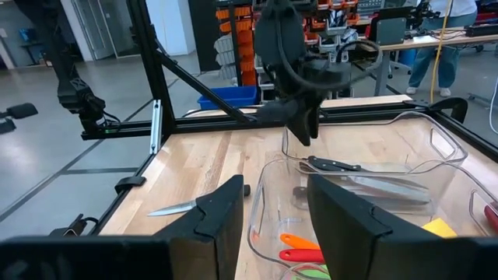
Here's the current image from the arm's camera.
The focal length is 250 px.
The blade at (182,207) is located 39.4 centimeters from the end effector's fingertips.
